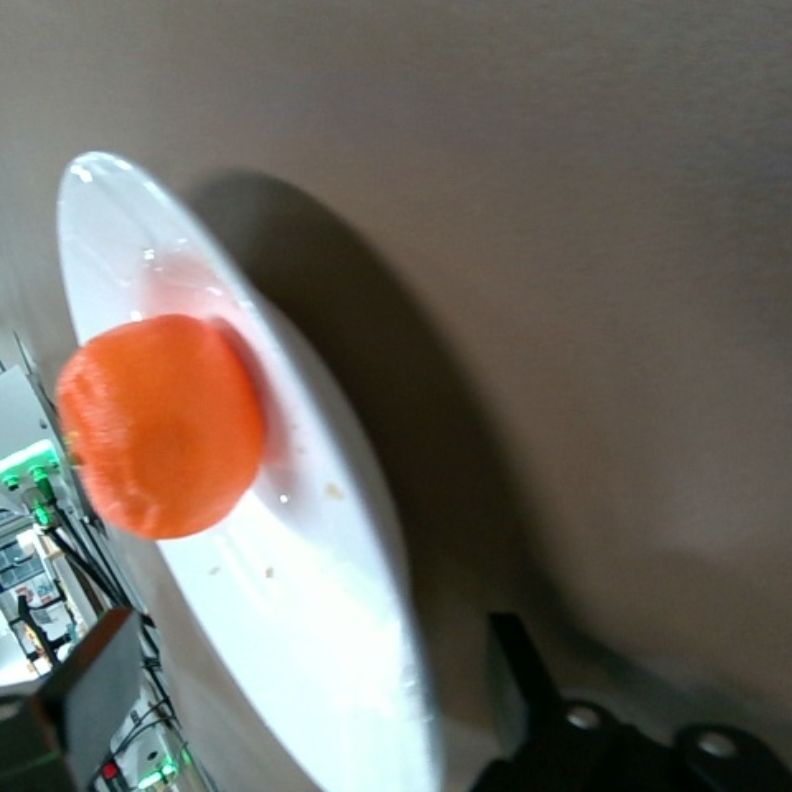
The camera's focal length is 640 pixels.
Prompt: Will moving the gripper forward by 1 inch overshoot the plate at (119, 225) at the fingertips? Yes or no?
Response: No.

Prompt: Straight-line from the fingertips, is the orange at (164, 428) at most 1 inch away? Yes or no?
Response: No.

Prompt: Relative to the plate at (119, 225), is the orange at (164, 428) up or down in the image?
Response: Down.

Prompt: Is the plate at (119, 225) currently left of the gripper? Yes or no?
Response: Yes.

